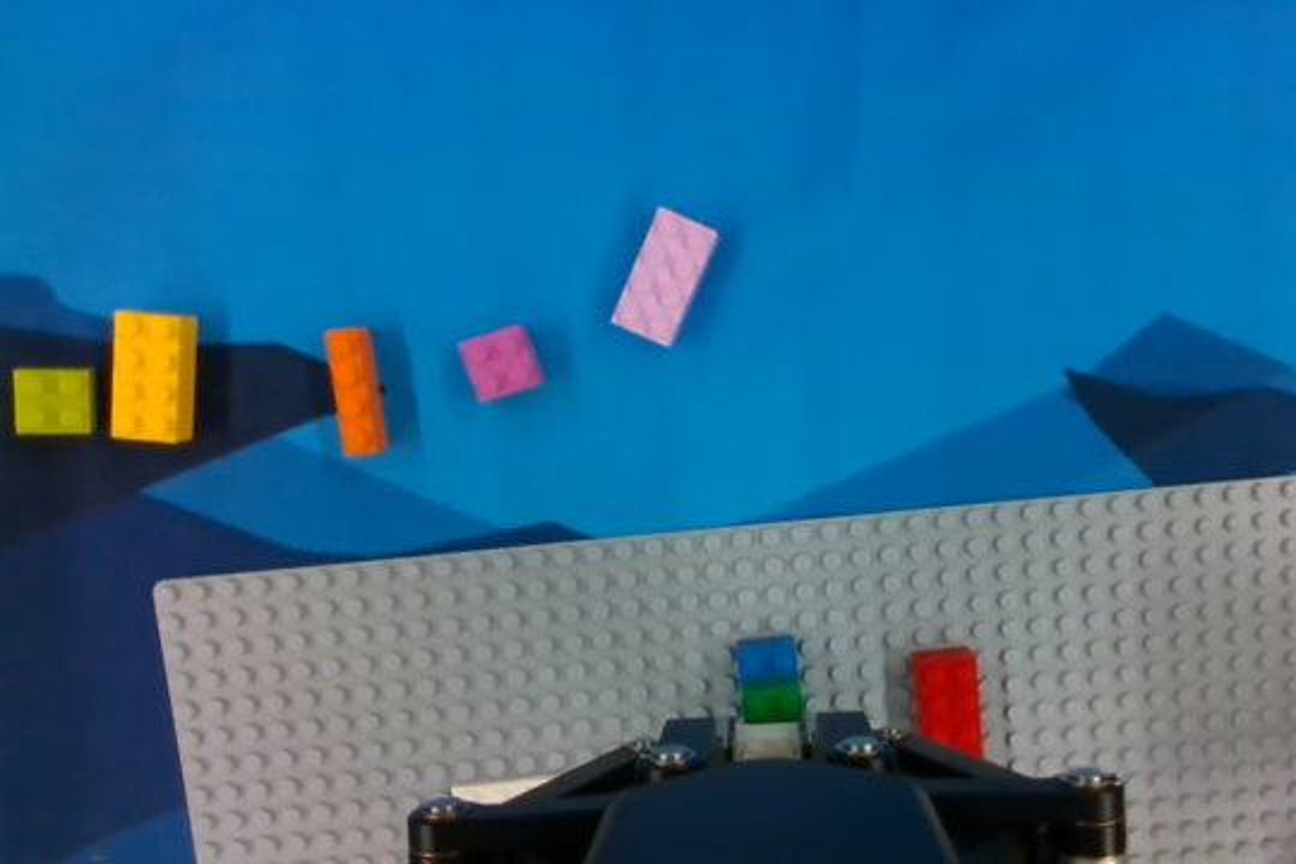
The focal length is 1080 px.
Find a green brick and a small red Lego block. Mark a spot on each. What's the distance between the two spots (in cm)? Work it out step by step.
Green brick: pixel (771, 697), depth: about 28.7 cm
Small red Lego block: pixel (946, 685), depth: about 29.4 cm
Difference across the image: about 4.8 cm
Depth difference = 29.4 - 28.7 = 0.7 cm
Total distance = sqrt(difference across the image^2 + depth difference^2) = sqrt(4.8^2 + 0.7^2) = 4.9 cm
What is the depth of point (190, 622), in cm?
29.0
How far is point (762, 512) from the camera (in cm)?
29.6
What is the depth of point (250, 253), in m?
0.28
